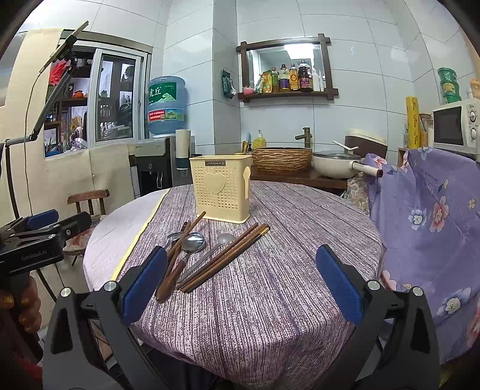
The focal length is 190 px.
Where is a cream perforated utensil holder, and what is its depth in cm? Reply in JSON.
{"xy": [220, 178], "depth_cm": 41.1}
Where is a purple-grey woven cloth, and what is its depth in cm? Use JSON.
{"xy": [265, 324], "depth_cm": 16.6}
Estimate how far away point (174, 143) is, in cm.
99.9
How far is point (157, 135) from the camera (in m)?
1.052
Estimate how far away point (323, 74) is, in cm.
104.7
